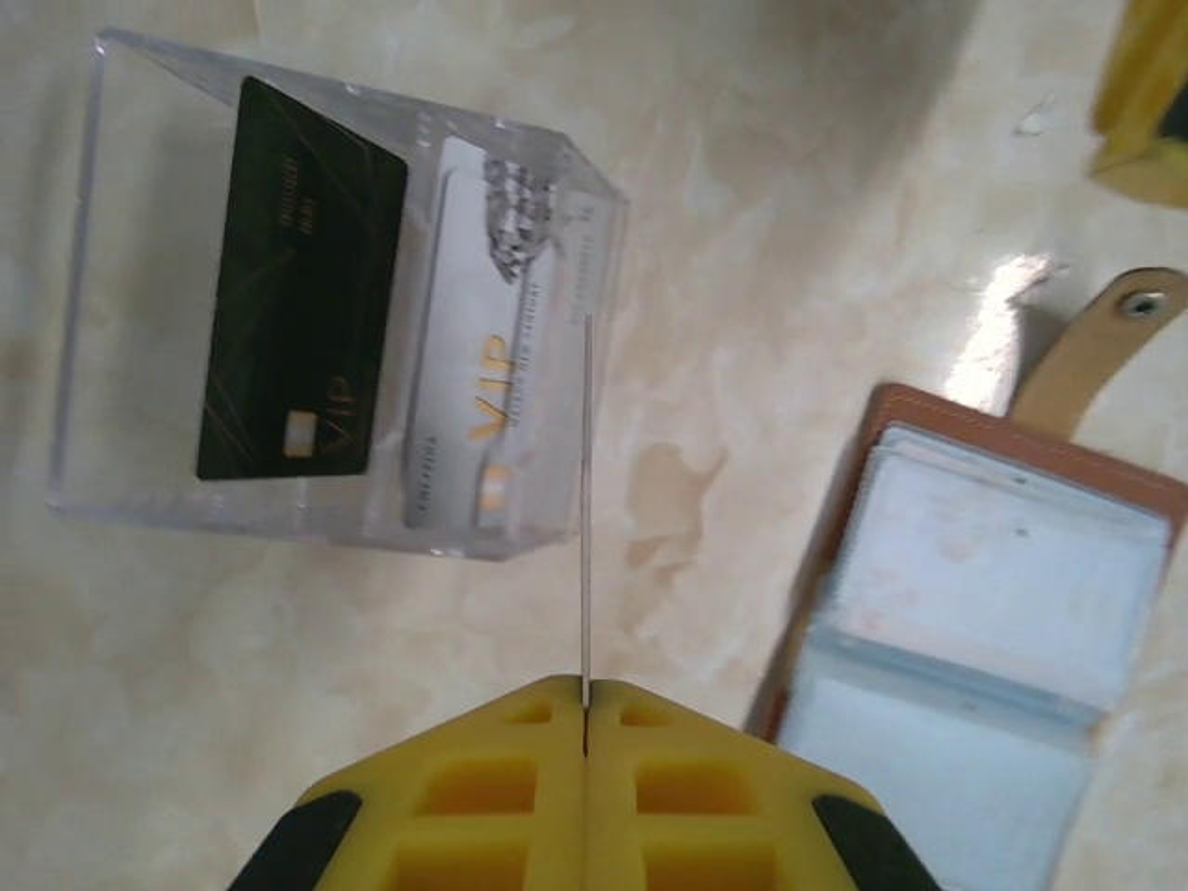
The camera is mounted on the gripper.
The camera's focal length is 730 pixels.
Input: Which of the two gets the larger horizontal pixel coordinate, the pale VIP card at (492, 316) or the dark card at (307, 279)?
Output: the pale VIP card
Input: To wedge a folded napkin into the gap between the pale VIP card at (492, 316) and the dark card at (307, 279), which side of the dark card at (307, 279) should it go against, from the camera's view: left or right?
Output: right
